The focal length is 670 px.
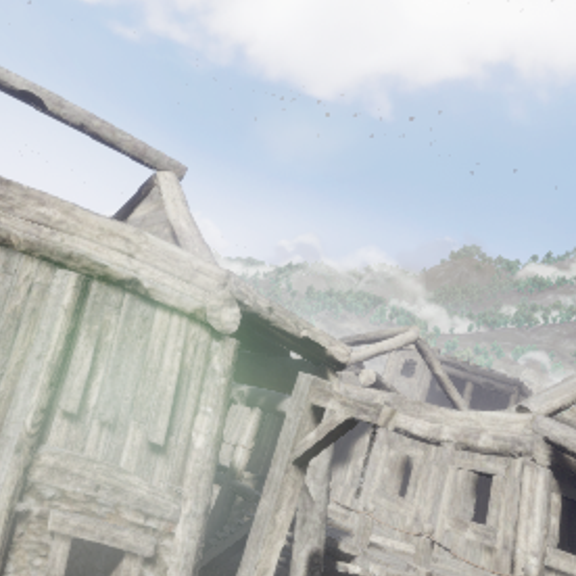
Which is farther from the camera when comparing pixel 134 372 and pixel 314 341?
pixel 314 341

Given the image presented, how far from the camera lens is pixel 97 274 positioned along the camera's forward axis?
8.57 m

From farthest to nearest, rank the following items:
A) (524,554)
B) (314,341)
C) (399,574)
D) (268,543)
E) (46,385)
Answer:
(524,554) → (399,574) → (314,341) → (46,385) → (268,543)

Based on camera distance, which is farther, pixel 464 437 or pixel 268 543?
pixel 464 437

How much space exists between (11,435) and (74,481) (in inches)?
38.1

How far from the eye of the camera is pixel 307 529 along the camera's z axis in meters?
10.2

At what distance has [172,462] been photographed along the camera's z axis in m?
9.06

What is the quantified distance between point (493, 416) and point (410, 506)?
9.04 ft

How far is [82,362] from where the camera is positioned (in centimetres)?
841

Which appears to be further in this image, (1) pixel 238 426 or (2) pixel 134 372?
(1) pixel 238 426

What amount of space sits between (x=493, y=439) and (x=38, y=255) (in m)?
9.78

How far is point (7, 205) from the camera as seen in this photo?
26.2 ft

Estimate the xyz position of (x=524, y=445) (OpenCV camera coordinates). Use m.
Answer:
(4.40, 2.84, 13.28)

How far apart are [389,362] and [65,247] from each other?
32039mm

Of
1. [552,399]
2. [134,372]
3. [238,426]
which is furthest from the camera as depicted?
[238,426]

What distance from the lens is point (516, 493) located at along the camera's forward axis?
13.2m

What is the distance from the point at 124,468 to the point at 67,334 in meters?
1.83

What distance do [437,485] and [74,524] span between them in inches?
350

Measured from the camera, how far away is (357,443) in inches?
698

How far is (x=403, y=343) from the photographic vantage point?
23.8 m

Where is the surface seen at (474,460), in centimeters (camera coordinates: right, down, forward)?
(369, 332, 1416)

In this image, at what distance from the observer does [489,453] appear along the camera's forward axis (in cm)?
1409

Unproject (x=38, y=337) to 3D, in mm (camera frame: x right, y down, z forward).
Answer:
(-3036, 553, 8141)
